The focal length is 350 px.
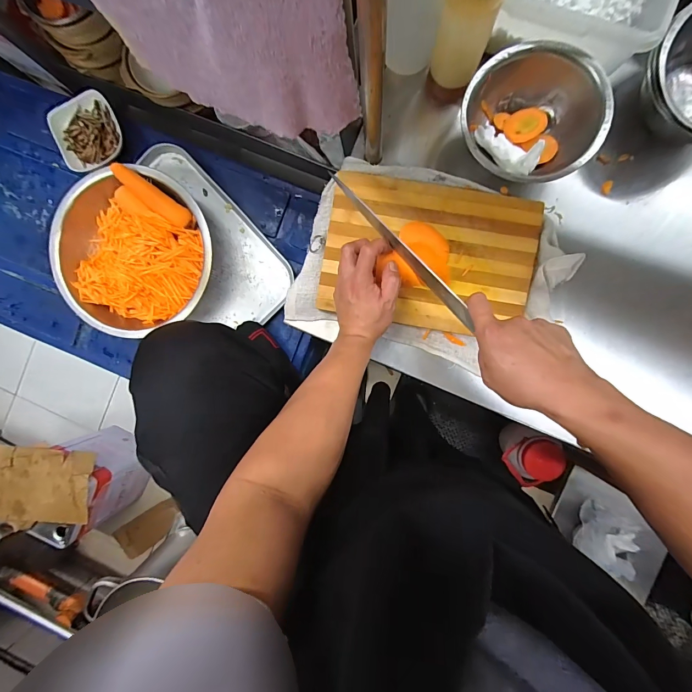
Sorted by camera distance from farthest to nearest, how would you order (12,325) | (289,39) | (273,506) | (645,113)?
(12,325)
(645,113)
(289,39)
(273,506)

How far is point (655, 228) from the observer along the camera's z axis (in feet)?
1.65

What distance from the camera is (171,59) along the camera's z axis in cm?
42.2

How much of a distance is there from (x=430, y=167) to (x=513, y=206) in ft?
0.43

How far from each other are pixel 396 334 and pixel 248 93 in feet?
1.18

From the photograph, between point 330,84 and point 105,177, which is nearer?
point 330,84

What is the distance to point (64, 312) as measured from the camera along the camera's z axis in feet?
2.96

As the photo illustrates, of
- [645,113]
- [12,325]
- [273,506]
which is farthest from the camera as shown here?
[12,325]

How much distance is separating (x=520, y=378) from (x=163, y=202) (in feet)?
2.48

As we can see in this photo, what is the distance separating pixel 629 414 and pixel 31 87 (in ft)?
4.25

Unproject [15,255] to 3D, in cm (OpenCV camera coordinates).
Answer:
(-83.9, -23.1, 88.7)

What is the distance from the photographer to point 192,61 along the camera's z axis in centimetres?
41.1

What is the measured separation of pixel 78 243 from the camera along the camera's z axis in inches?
30.47

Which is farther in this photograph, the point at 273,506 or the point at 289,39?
the point at 289,39

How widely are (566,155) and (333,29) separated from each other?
370 millimetres

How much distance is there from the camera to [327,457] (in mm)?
354

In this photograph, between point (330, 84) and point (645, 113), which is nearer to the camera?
point (330, 84)

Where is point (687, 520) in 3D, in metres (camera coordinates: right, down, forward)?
(0.243, 0.124, 0.249)

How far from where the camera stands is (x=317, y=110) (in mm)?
430

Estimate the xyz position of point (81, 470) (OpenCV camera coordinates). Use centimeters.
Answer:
(-87.0, 41.1, 115.1)

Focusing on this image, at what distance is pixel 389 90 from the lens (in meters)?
0.53

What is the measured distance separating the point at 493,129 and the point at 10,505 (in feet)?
5.68

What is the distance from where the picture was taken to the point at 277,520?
267 mm
